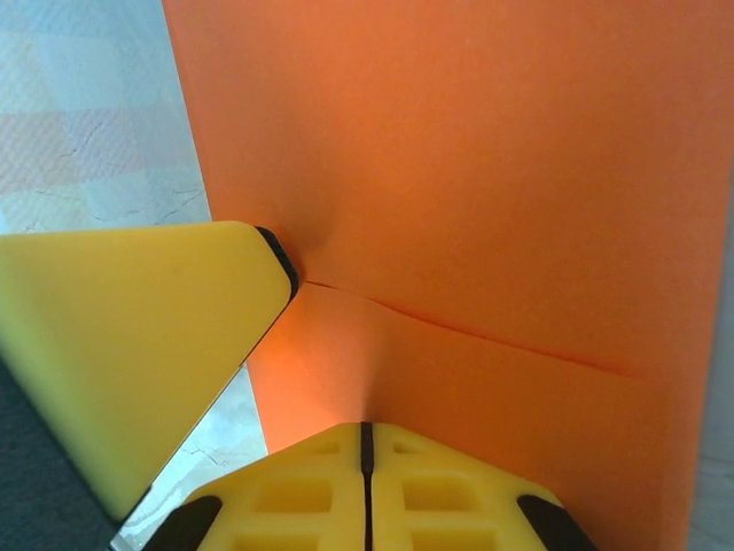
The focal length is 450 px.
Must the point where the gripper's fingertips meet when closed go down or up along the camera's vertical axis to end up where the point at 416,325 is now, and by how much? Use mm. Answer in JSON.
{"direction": "up", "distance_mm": 27}

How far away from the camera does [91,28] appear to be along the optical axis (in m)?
0.114

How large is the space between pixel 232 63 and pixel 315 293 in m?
0.046

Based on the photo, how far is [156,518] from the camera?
23.8 cm

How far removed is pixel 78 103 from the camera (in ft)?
0.439

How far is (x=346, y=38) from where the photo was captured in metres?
0.066

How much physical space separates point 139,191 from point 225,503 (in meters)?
0.096

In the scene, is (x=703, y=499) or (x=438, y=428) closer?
(x=703, y=499)

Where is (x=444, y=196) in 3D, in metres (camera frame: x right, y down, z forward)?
(0.012, -0.011, 0.064)

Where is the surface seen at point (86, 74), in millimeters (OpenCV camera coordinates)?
(-77, -57, 124)

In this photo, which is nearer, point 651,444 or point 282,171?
point 651,444

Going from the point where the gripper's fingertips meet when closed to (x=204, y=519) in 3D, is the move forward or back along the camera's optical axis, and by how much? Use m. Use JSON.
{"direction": "back", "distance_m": 0.036}

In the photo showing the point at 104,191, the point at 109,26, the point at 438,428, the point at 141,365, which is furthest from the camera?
the point at 104,191

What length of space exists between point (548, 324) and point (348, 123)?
1.66 inches

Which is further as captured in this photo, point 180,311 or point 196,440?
point 196,440

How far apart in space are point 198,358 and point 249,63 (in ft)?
0.177

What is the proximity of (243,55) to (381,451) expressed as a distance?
0.074m

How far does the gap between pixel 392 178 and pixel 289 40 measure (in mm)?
29

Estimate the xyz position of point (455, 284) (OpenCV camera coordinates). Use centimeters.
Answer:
(1.4, 0.1, 6.7)

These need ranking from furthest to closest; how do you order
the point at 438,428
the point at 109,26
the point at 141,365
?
the point at 109,26 → the point at 438,428 → the point at 141,365

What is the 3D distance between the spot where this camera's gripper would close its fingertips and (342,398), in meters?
0.011

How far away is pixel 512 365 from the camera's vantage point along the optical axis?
6.6cm

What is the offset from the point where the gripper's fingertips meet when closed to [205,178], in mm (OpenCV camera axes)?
(-37, -58, 10)

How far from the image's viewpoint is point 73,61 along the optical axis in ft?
0.415

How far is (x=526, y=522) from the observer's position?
0.055 meters

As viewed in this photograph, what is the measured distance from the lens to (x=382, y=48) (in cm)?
6.3

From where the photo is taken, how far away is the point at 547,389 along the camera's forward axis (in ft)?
0.208
